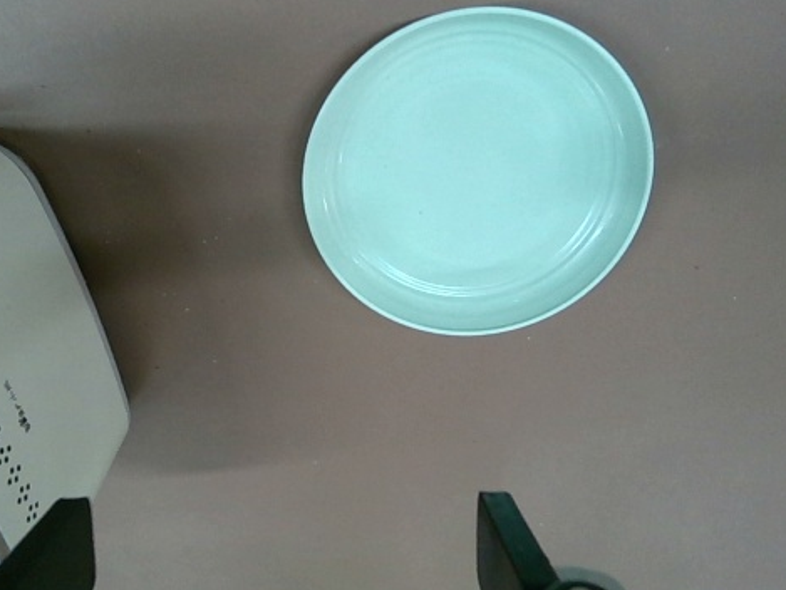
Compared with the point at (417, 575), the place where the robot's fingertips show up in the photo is higher.
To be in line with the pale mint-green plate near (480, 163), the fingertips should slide 9.9 cm to the right.
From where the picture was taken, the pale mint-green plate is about 38.5 cm away.
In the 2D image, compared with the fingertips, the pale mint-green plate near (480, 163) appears higher.
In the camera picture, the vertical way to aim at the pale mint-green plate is up.
